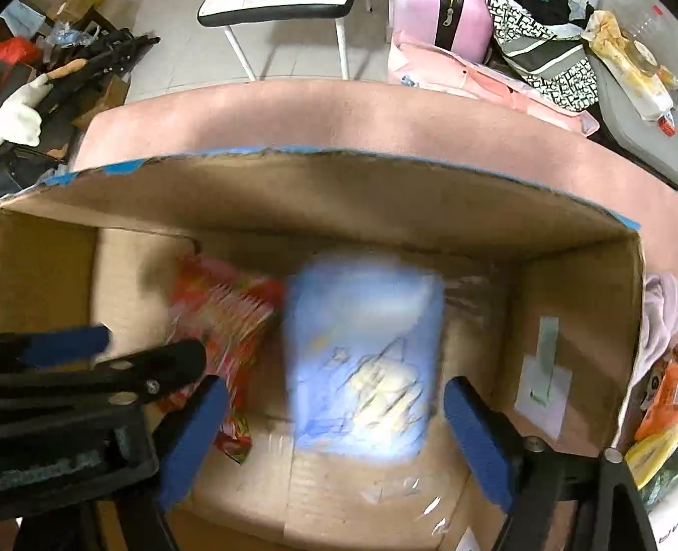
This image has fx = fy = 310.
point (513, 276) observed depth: 16.3 centimetres.
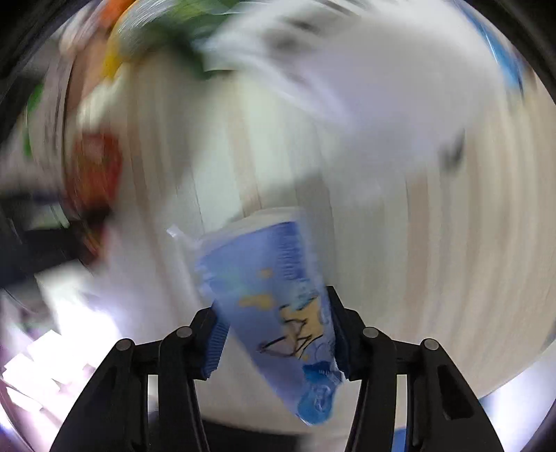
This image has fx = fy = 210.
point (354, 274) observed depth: 13.8 centimetres.
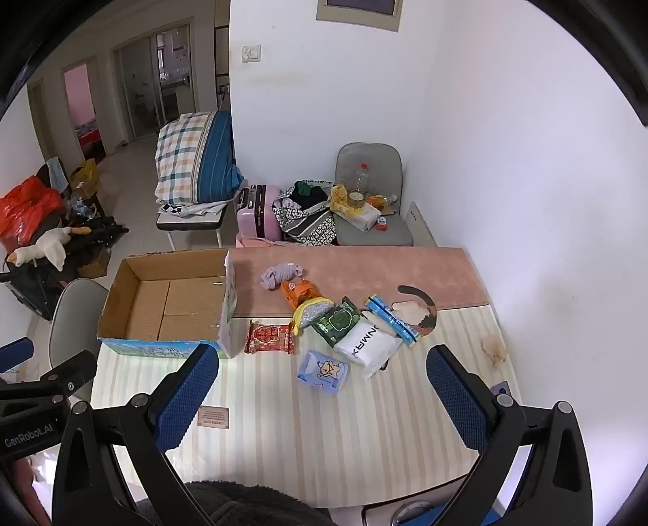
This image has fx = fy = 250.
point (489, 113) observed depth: 54.7 centimetres.
